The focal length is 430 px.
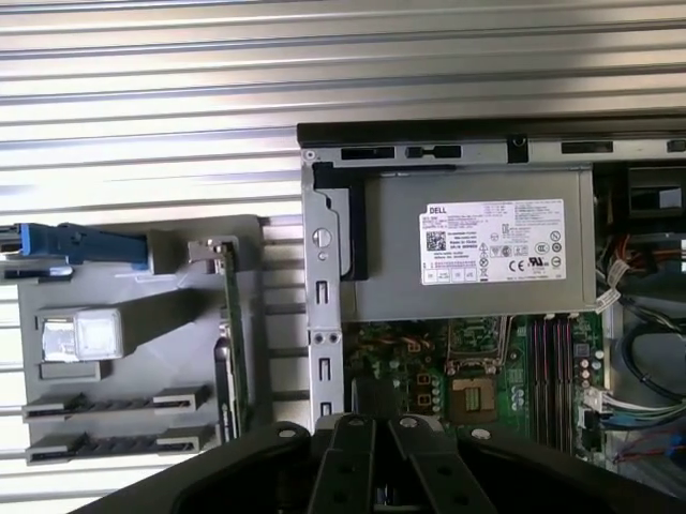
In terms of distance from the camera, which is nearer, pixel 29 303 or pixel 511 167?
pixel 511 167

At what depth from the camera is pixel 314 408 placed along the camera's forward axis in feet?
0.680

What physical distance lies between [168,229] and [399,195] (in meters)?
0.235

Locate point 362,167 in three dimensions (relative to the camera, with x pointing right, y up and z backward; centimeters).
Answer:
(0.9, 4.7, -21.1)

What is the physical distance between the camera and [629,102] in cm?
36.9

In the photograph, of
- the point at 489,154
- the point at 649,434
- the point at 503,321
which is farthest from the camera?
the point at 649,434

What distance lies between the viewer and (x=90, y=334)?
0.234 metres

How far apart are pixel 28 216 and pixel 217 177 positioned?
17.3cm

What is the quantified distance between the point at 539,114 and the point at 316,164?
258 mm

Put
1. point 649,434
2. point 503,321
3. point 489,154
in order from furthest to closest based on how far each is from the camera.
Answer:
point 649,434 > point 503,321 > point 489,154

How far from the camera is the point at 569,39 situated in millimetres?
368

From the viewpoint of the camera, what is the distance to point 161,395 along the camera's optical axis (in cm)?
35.4

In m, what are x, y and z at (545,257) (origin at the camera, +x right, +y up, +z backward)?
(0.106, 0.002, -0.223)

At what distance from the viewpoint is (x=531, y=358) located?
363 mm

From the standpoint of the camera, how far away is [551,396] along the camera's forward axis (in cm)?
36.4

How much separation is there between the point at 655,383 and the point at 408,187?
0.314m

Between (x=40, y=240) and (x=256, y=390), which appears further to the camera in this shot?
(x=256, y=390)

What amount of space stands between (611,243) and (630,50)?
0.585 ft

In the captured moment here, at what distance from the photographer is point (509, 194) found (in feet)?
0.729

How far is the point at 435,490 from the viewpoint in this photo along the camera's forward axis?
8.0cm

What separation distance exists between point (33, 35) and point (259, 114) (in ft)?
0.694

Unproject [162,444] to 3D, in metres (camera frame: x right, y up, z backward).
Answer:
(-0.153, -0.155, -0.355)
